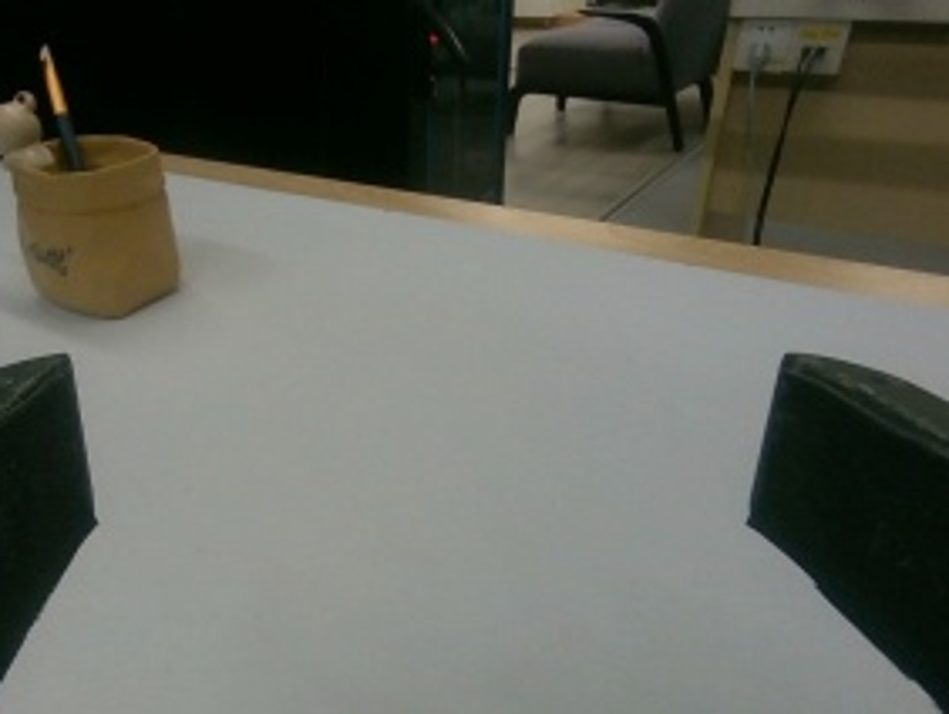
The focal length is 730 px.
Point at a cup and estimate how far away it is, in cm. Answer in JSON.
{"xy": [95, 210], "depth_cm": 35.3}
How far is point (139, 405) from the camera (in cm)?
31.3
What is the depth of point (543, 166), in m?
3.011
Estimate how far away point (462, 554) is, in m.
0.231
